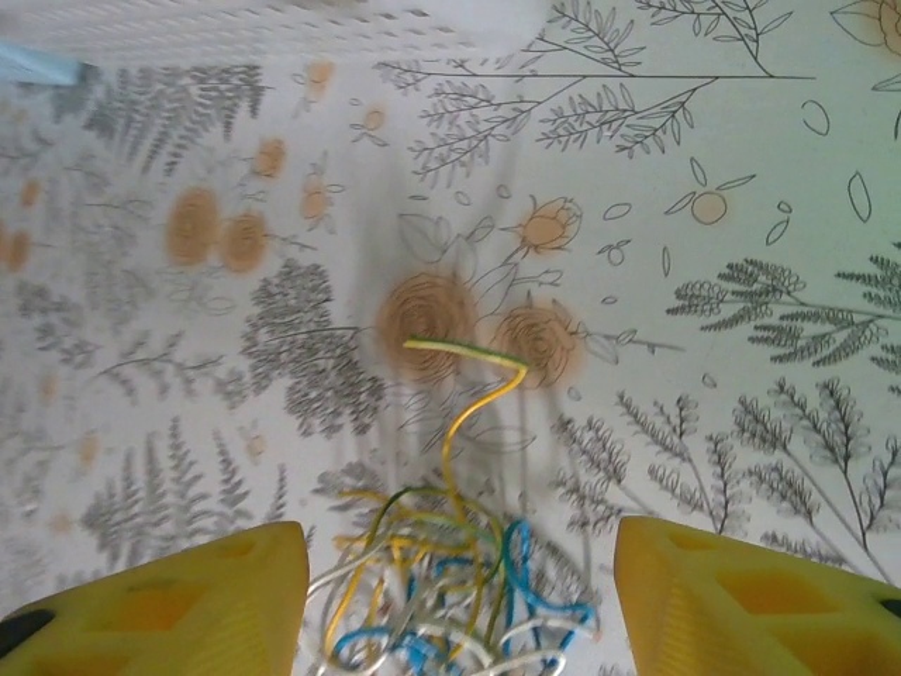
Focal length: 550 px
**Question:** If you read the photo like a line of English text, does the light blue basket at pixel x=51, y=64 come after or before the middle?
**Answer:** before

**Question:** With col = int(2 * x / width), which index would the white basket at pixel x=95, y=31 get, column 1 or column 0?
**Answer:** column 0

